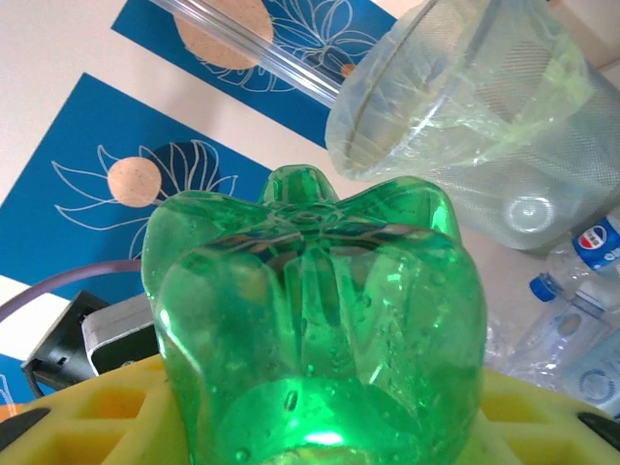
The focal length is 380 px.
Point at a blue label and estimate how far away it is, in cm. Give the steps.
Location: (597, 246)
Endpoints: (589, 229), (611, 263)
Size in the image = √((611 − 589)² + (263 − 229)²) = 40 px
Physical size ≈ 3.9 cm
Distance from the camera = focal length × physical size ÷ size in the image = 380 × 3.9 ÷ 40 = 37.0 cm
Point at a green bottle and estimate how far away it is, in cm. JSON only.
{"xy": [322, 319], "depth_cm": 5.8}
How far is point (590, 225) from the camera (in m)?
0.412
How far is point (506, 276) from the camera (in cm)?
54.1
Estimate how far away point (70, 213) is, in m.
0.719
